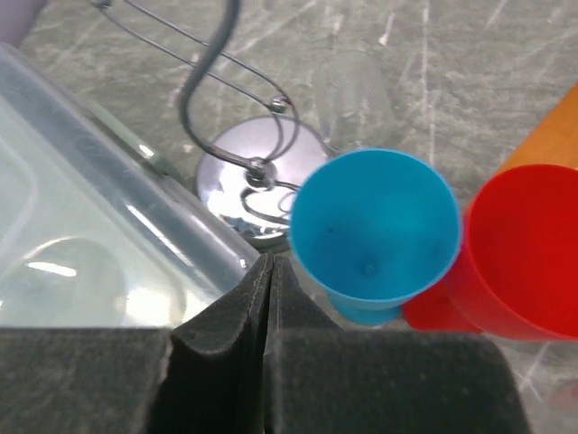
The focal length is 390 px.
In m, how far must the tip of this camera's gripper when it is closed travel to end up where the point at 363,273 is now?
0.17

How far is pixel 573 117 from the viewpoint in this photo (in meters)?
0.35

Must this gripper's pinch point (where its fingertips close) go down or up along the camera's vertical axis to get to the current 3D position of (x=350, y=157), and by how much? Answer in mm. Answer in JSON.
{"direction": "up", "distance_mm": 51}

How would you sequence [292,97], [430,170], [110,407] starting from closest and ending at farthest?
[110,407]
[430,170]
[292,97]

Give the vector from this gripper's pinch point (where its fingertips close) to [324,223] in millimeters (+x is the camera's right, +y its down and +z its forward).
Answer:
(29, -14, 107)

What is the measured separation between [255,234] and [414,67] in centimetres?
25.1

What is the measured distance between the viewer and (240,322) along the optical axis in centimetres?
8.3

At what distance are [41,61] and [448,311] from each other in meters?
0.59

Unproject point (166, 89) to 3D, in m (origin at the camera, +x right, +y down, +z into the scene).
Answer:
(-0.149, -0.156, 0.475)

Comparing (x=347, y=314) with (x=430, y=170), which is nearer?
(x=430, y=170)

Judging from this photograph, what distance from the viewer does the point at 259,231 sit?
368 mm

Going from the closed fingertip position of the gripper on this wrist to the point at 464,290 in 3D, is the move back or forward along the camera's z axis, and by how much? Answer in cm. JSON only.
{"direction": "forward", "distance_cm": 4.9}

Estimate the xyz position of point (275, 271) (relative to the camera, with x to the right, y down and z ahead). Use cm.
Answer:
(-0.4, 1.7, 12.4)

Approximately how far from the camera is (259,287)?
108 millimetres

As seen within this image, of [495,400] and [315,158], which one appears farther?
[315,158]

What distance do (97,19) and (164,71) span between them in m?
0.16

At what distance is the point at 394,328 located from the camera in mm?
333

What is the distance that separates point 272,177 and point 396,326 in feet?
0.58

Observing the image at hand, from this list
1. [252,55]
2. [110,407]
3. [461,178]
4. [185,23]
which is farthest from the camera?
[185,23]

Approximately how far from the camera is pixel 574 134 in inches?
13.56

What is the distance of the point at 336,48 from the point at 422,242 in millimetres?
295

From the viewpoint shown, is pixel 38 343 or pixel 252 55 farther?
pixel 252 55

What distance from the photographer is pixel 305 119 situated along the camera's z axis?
422 millimetres

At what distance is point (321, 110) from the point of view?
0.42 metres

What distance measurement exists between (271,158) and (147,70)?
23.4 centimetres

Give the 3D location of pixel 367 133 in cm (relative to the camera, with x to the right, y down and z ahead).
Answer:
(8.0, -8.6, 40.4)

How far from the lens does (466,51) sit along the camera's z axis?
0.42 meters
